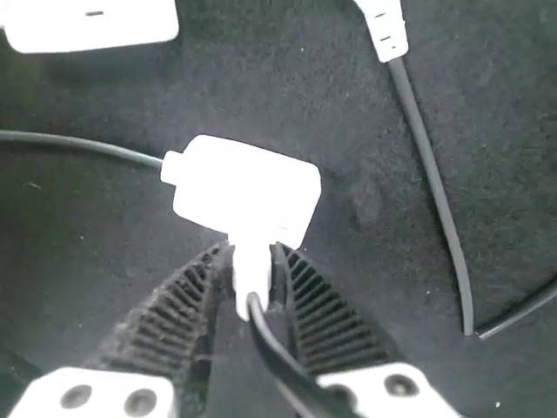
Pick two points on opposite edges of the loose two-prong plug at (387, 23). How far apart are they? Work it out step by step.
Real size ~ 1.1 cm
Edge pixels: (369, 32), (402, 17)
Size in pixels = sqrt((402 - 369)**2 + (32 - 17)**2) = 36 px
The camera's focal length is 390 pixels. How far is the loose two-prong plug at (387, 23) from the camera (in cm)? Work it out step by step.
Distance from the camera = focal length * real size / size in pixels = 390 * 1.1 / 36 = 11.9 cm
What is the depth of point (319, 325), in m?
0.092
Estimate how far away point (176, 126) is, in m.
0.145
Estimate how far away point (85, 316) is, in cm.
18.1
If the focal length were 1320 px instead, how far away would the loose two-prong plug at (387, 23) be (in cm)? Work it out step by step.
Distance from the camera = focal length * real size / size in pixels = 1320 * 1.1 / 36 = 40.3 cm
